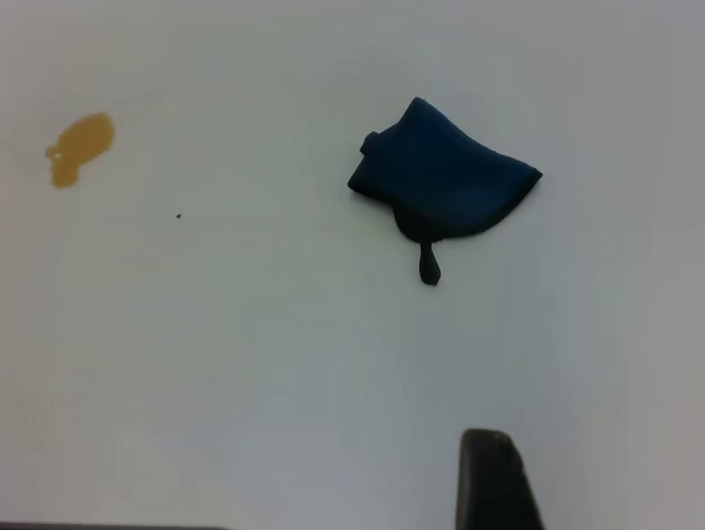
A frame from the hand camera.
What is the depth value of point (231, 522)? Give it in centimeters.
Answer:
About 46 centimeters from the camera.
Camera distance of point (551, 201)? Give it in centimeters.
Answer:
Close to 59 centimeters.
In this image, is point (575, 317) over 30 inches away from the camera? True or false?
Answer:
false
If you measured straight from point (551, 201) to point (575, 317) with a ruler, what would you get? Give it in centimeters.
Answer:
Somewhere around 10 centimeters.
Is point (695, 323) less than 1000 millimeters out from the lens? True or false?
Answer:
true
